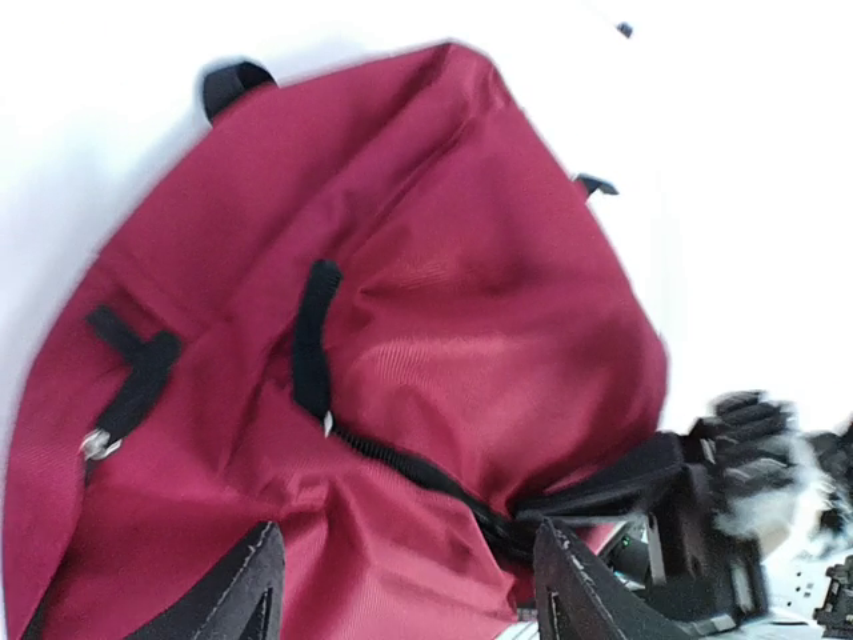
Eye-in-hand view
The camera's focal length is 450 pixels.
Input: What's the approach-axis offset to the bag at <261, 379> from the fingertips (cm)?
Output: 7.8
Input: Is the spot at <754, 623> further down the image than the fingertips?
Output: yes
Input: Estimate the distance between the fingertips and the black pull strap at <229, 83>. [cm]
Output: 23.3
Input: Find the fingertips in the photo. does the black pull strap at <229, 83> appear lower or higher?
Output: higher
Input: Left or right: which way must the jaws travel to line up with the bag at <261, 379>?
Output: left
